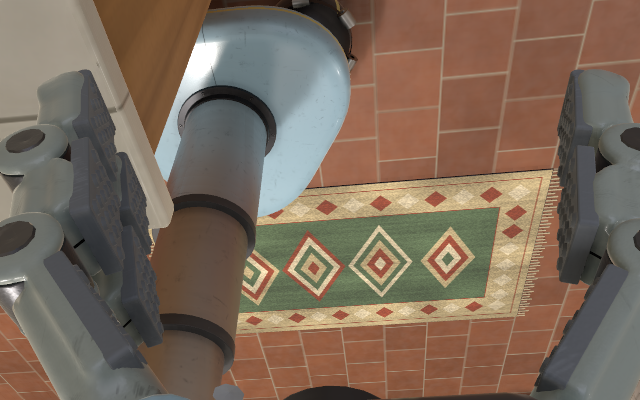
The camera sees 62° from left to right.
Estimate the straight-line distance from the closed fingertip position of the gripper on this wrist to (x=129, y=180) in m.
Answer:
0.059

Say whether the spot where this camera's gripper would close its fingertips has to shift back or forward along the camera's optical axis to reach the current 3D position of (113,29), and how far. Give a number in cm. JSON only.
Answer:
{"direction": "forward", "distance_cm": 16.9}

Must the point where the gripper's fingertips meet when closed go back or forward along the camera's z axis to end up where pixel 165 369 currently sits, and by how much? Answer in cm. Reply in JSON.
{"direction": "forward", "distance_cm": 47.1}

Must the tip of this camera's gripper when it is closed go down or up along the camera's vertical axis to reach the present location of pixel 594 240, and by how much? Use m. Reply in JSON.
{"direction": "down", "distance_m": 0.029}

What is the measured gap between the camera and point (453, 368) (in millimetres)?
2200

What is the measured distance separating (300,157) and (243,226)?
0.331 metres

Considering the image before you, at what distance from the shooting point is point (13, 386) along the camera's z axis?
2285mm

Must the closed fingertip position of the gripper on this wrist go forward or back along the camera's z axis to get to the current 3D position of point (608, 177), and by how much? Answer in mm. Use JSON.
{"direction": "back", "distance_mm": 41}

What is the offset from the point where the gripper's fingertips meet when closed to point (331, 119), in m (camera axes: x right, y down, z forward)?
(0.018, -0.139, 0.917)

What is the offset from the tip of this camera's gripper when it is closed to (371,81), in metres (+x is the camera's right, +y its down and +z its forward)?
(0.121, -0.267, 1.152)

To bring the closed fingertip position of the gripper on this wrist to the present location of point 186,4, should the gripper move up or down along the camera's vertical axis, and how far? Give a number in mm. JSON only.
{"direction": "up", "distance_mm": 150}

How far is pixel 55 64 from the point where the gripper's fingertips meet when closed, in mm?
186

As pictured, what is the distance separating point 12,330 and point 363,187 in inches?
57.69

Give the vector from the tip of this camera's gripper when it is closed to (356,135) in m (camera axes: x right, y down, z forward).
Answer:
(0.092, -0.149, 1.260)

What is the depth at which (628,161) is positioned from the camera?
0.107 metres

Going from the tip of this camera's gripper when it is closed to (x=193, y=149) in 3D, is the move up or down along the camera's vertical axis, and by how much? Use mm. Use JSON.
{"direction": "up", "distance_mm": 64}

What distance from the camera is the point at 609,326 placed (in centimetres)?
8.0

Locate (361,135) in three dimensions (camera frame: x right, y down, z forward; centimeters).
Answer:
(10.9, -17.0, 140.4)

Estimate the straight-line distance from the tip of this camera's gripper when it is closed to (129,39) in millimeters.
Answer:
242

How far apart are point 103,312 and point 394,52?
124.0 centimetres
